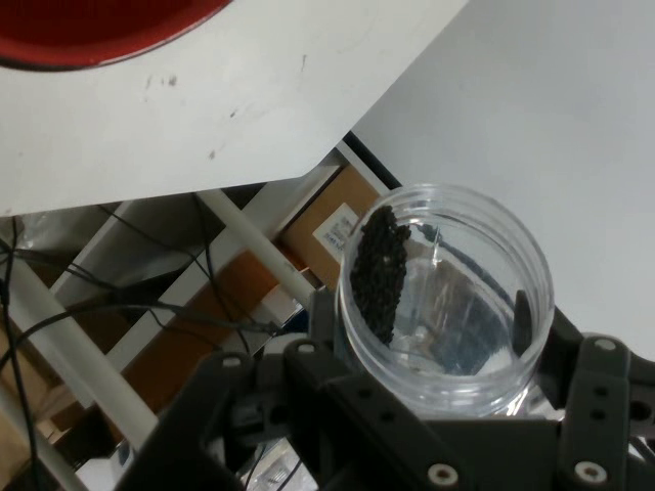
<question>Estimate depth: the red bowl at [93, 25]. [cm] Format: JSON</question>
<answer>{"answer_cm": 19.4}</answer>
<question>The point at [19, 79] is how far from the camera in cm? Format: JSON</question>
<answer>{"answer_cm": 26.9}</answer>
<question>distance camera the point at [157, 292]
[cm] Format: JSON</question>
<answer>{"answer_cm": 179.2}</answer>
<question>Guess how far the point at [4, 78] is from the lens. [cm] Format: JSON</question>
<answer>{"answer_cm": 26.1}</answer>
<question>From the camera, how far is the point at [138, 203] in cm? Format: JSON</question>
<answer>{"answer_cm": 128.6}</answer>
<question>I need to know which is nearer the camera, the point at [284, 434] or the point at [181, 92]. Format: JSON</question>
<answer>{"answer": "point at [284, 434]"}</answer>
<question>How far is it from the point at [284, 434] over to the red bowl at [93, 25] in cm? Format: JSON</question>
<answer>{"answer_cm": 13.8}</answer>
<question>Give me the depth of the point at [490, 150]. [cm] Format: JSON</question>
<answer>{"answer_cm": 100.9}</answer>
